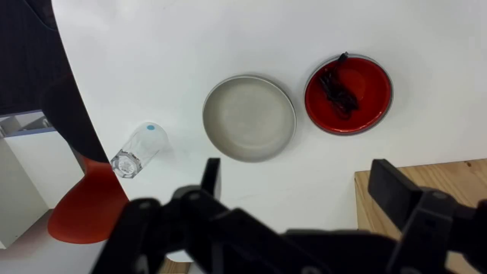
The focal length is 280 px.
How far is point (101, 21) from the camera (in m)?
0.641
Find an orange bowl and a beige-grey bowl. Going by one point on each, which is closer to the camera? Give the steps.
Orange bowl: at (374, 110), depth ≈ 58.4 cm
Beige-grey bowl: at (249, 118), depth ≈ 69.1 cm
Depths: 58.4 < 69.1
Closer to the camera: orange bowl
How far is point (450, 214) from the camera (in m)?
0.102
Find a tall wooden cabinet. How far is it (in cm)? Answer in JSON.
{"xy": [445, 175], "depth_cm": 64.4}
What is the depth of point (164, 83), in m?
0.693
